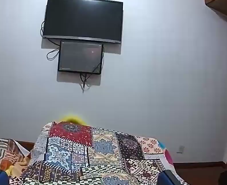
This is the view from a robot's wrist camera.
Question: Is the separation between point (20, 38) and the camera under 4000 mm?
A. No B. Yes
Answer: B

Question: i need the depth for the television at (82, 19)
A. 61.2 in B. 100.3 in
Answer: A

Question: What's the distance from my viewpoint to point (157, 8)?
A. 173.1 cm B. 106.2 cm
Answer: A

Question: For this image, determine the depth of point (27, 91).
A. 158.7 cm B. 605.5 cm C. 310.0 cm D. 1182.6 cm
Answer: A

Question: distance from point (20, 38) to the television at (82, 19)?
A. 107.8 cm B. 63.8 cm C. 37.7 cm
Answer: B

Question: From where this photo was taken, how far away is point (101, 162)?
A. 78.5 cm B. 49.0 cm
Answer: A

